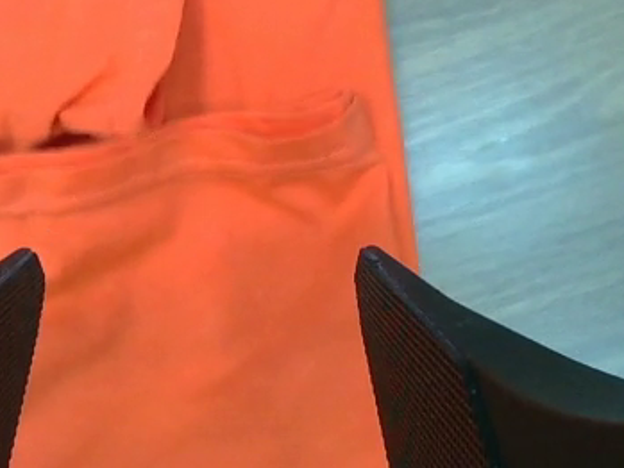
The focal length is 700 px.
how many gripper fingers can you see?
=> Two
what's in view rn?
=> An orange fabric item that looks like a garment, a gray wood-look surface, and two dark ridged gripper fingers.
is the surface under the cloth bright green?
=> No, the surface is a grayish wood-look one.
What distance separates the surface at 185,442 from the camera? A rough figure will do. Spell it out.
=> twenty-five centimetres
